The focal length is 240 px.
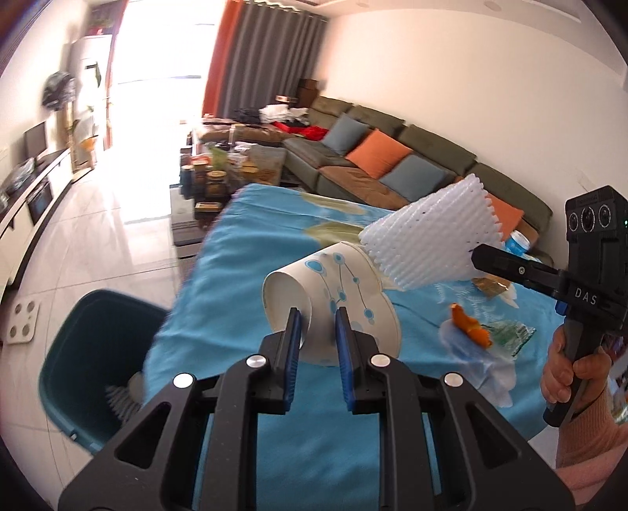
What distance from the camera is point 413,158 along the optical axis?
156.6 cm

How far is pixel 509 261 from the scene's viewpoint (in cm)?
13.5

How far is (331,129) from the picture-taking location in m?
2.134

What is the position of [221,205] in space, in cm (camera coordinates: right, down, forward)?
(-38.7, -18.9, 91.0)

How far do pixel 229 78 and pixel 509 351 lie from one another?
11.951ft

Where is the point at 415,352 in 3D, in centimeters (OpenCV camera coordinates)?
(9.9, 10.0, 21.2)

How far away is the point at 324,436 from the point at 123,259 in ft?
4.736

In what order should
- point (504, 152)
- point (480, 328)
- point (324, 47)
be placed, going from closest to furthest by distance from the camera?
point (480, 328), point (504, 152), point (324, 47)

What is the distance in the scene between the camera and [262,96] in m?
2.879

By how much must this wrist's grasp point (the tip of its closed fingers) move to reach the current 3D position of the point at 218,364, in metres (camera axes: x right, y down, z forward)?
(-0.074, 0.049, 0.026)

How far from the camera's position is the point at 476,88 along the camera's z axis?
1.230 m

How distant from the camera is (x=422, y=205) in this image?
7.00 inches

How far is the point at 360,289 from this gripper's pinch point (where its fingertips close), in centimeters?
3.1

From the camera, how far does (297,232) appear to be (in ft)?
1.052

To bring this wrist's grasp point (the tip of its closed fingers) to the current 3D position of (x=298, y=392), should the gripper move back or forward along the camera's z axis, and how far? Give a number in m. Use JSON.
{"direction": "forward", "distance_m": 0.027}

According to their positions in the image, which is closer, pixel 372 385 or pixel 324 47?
pixel 372 385

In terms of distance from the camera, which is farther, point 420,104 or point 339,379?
point 420,104

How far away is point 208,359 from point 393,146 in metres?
1.885

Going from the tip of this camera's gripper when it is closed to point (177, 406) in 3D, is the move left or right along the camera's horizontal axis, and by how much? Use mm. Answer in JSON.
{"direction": "left", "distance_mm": 45}

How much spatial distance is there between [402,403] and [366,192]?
4.736 ft

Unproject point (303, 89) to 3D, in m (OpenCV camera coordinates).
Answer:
(-0.192, -2.275, 2.801)

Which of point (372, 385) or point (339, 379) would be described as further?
point (339, 379)

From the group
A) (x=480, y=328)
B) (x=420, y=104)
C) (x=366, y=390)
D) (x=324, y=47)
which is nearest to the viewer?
(x=366, y=390)

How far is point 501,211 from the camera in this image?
3.557 ft

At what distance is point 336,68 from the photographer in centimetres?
250.0

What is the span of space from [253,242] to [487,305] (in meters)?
0.359

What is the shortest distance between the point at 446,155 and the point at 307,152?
1.106m
